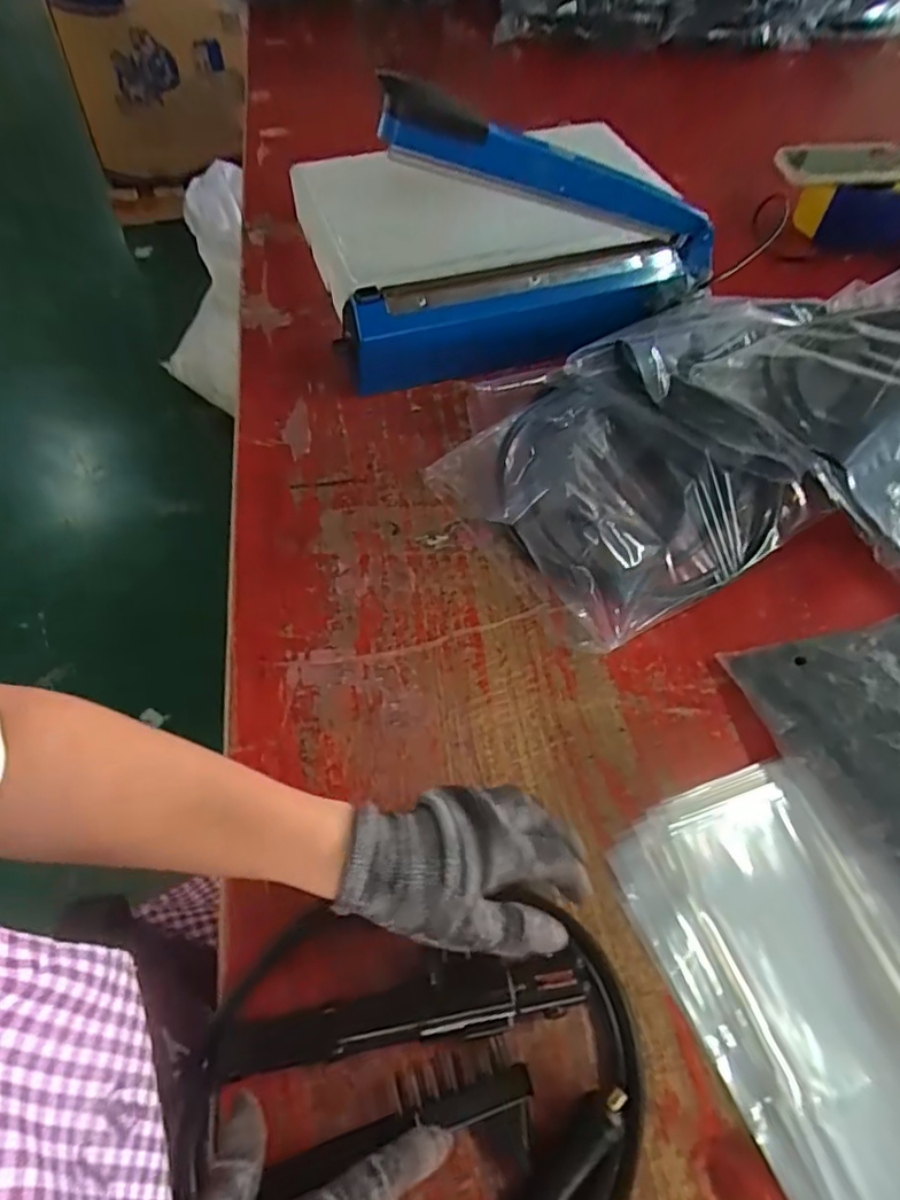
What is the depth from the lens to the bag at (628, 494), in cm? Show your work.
Edges: (578, 641), (808, 476)
Physical span across the line of sight ≈ 25.1 cm
Span in pixels = √((808 - 578)² + (641 - 476)²) = 283 px
Focal length ≈ 640 px
Distance = focal length · physical span / span in pixels = 640 · 25.1 / 283 = 56.8 cm
